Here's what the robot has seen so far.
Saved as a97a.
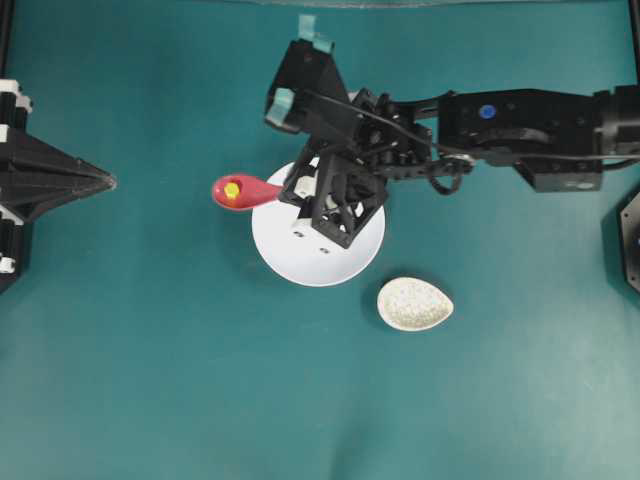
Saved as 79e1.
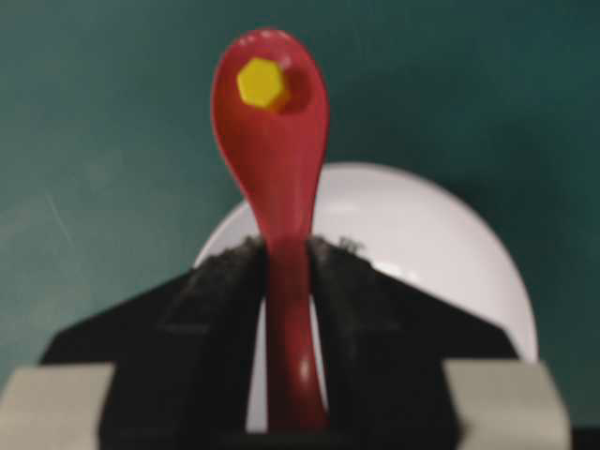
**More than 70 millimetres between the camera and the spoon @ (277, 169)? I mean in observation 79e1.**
Yep

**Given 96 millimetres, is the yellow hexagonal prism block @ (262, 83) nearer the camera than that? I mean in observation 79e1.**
Nope

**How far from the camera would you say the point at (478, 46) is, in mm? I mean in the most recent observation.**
331 millimetres

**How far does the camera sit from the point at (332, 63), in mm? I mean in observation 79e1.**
345 millimetres

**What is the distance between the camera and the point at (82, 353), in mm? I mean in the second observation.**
82 millimetres

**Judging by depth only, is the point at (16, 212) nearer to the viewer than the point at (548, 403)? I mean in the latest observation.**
Nope

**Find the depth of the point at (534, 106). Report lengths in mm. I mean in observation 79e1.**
322 millimetres

